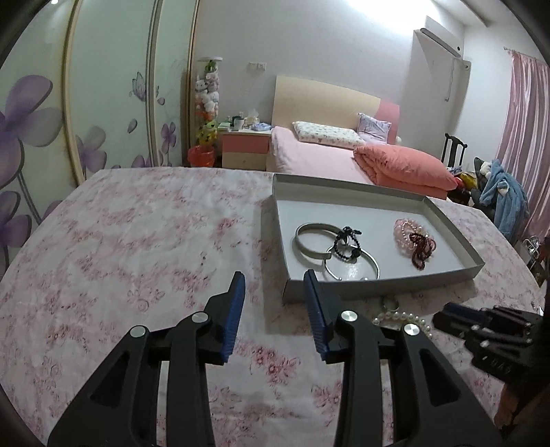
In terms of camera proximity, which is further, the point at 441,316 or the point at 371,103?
the point at 371,103

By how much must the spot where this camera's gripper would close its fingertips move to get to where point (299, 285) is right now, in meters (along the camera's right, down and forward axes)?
(0.021, 0.016, 0.040)

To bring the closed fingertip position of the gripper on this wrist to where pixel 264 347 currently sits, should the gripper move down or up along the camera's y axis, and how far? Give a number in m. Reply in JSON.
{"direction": "down", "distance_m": 0.065}

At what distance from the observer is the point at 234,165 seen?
6.545 feet

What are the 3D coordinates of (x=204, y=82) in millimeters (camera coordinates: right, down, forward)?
(-657, -1326, 1589)

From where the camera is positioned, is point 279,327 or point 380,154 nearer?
point 279,327

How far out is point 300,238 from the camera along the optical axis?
0.264 metres

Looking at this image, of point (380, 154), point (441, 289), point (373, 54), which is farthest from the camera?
point (373, 54)

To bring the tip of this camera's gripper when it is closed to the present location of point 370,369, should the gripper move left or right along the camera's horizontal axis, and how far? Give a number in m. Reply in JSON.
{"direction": "right", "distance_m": 0.030}

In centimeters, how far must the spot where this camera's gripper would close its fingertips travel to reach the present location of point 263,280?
8.0

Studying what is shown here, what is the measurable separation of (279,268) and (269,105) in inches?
85.28

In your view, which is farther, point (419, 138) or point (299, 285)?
point (419, 138)

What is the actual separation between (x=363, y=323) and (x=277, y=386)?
0.103 metres

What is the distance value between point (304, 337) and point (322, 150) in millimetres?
1655

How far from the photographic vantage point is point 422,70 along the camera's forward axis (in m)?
1.656

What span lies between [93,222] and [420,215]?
58.7 cm

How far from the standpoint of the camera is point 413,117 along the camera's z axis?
80.65 inches

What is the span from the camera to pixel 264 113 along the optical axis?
2019mm

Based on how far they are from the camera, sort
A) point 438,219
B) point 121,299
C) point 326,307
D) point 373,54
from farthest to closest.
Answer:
1. point 373,54
2. point 438,219
3. point 121,299
4. point 326,307

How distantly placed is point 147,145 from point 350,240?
1.493 metres

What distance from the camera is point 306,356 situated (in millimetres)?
147

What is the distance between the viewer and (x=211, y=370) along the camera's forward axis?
0.417 ft

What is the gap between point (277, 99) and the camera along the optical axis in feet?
6.195

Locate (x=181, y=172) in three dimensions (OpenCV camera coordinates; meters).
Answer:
(-0.183, -0.101, 0.383)

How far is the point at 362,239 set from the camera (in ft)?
0.914

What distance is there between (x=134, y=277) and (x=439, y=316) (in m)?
0.302

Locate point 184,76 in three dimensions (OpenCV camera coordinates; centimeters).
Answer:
(-87.1, -141.7, 154.7)
